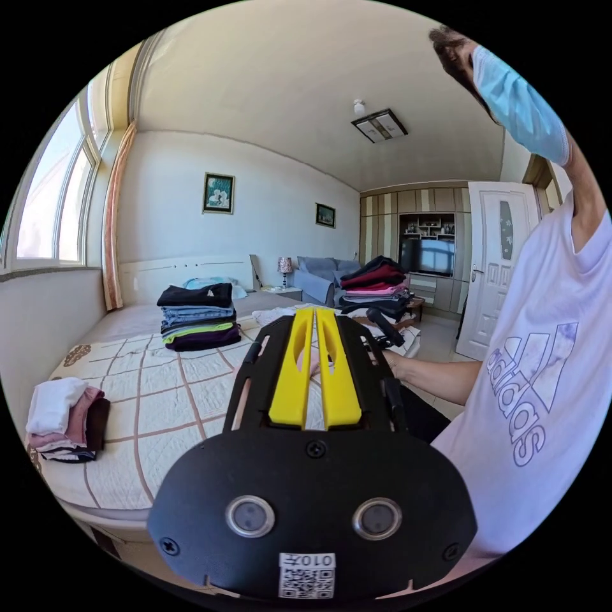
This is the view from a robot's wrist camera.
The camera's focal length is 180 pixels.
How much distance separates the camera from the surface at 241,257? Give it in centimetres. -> About 244.9 cm.
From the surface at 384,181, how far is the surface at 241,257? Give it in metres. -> About 3.544 m.
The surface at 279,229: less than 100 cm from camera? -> No.
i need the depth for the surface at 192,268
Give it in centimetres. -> About 201.0 cm.
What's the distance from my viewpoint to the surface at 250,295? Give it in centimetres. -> About 214.3 cm.
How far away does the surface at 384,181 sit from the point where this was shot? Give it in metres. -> About 3.198 m.
